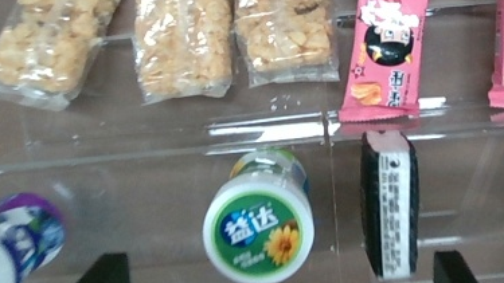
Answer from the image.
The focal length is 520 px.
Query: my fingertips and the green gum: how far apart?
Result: 0.105 m
